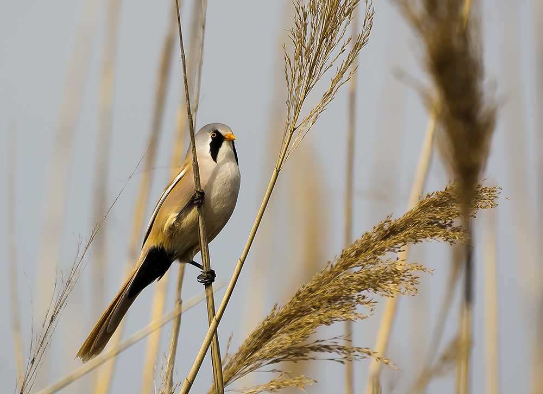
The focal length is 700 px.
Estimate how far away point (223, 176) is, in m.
0.399
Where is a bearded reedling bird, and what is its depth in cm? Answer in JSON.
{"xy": [177, 224], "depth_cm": 40.2}
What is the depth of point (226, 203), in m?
0.394
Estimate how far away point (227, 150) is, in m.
0.422
